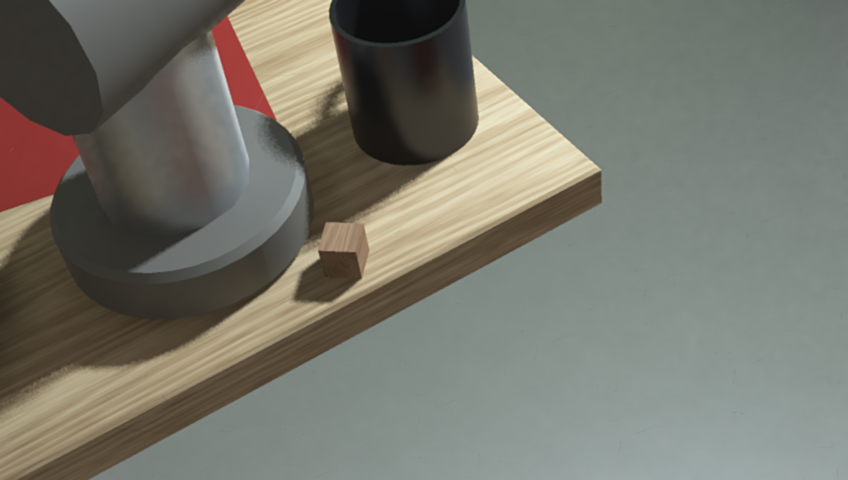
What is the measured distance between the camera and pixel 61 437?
23.99 inches

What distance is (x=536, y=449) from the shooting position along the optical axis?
65.59 inches

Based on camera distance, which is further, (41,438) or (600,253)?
(600,253)

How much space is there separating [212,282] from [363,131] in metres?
0.133

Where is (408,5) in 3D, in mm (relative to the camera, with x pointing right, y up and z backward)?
(-9, 134, -721)

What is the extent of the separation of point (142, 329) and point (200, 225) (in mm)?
62

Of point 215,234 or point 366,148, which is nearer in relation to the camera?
point 215,234

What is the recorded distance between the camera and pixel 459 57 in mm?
680

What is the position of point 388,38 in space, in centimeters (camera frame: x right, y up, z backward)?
(-2.1, 11.7, -73.6)

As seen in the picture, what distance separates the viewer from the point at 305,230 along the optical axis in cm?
67.5

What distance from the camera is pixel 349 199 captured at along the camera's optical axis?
701 millimetres

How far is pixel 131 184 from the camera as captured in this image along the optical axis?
0.622 meters

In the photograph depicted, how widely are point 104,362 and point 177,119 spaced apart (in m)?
0.133

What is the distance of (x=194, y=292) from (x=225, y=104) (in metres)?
0.096

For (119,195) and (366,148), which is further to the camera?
(366,148)

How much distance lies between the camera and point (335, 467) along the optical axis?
168.3cm

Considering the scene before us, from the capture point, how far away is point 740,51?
2180 millimetres
